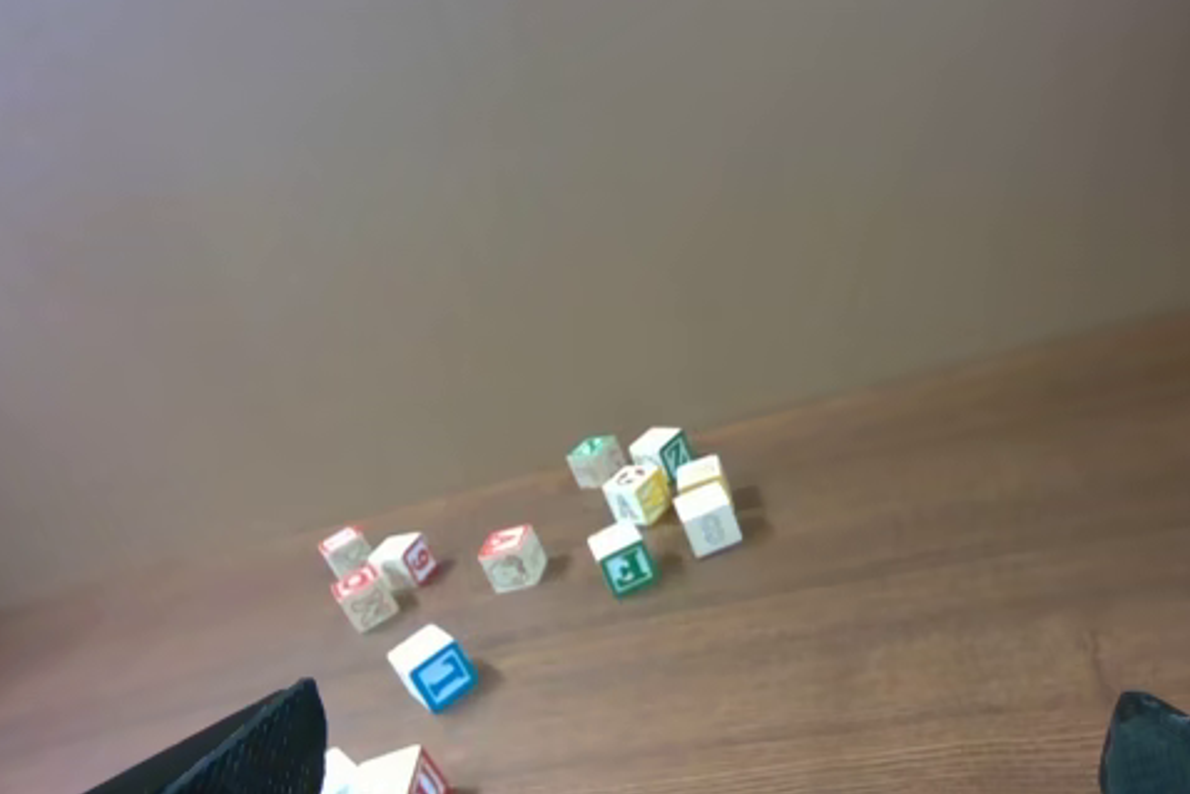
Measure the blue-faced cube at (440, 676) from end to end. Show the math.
Real span ≈ 4.1 cm
Endpoints: (412, 638), (456, 698)
Span in pixels = √((456 - 412)² + (698 - 638)²) = 74 px
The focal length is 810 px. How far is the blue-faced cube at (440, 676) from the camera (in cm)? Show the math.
Depth = focal length × real span / span in pixels = 810 × 4.1 / 74 = 44.9 cm
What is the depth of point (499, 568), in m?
0.515
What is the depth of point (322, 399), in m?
0.674
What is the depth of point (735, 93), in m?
0.532
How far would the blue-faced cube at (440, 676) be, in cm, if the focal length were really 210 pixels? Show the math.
Depth = focal length × real span / span in pixels = 210 × 4.1 / 74 = 11.6 cm
